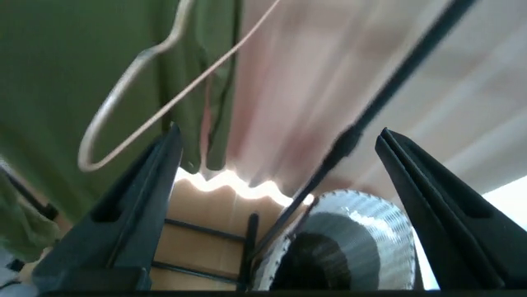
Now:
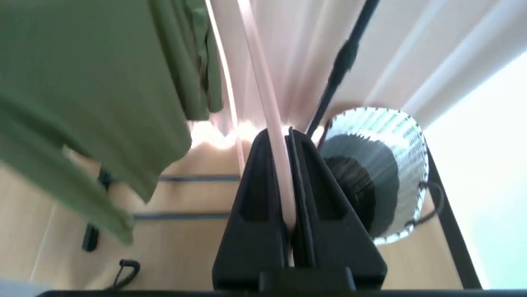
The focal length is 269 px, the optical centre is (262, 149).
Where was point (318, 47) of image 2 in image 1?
[322, 119]
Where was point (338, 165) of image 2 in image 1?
[316, 243]
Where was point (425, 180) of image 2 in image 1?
[408, 289]
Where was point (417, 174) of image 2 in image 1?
[400, 280]
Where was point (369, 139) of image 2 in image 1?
[355, 224]
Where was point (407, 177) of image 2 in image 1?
[388, 280]
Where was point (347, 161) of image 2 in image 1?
[327, 241]
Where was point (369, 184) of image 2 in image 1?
[346, 273]
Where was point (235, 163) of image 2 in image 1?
[208, 213]
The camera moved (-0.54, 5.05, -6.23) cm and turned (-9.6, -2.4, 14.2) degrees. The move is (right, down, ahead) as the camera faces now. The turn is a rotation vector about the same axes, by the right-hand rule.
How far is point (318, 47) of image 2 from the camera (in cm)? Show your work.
Same point in image 1: (322, 119)
Lens distortion: small
With the camera's turn undone = (322, 119) rotated by (9.6, 2.4, -14.2) degrees = (321, 56)
Disparity in y = 56 - 47 = 9 px, too small to triangulate
Estimated depth ≈ 82.8 cm
